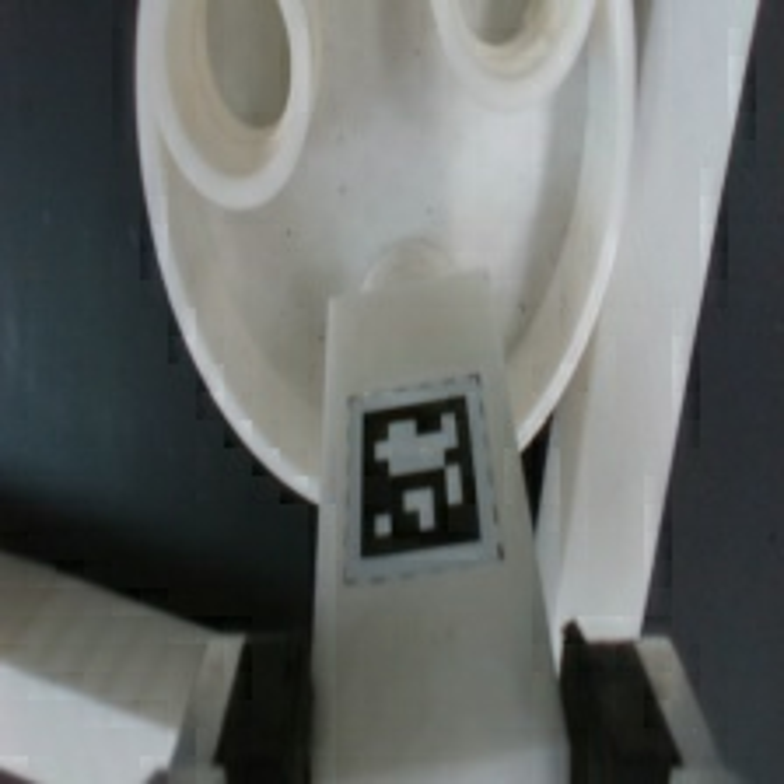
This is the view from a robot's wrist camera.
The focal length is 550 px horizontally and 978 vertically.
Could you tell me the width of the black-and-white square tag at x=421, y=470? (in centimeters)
Approximately 2.1 cm.

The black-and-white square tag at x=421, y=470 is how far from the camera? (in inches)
Depth: 3.3 in.

